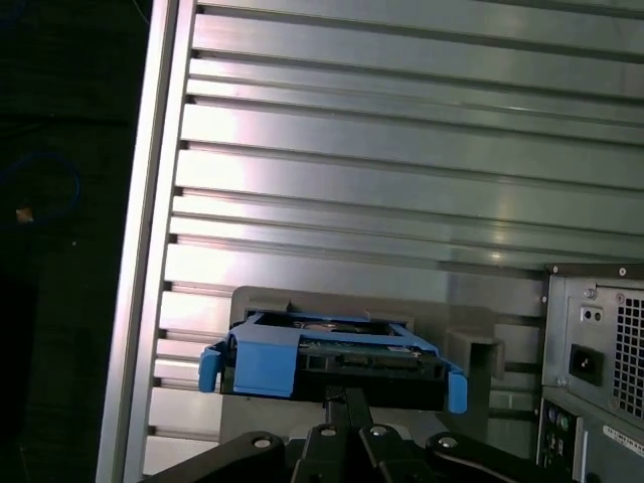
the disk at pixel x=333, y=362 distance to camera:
178 mm
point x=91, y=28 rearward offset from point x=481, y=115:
818 mm
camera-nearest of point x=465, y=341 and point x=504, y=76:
point x=465, y=341
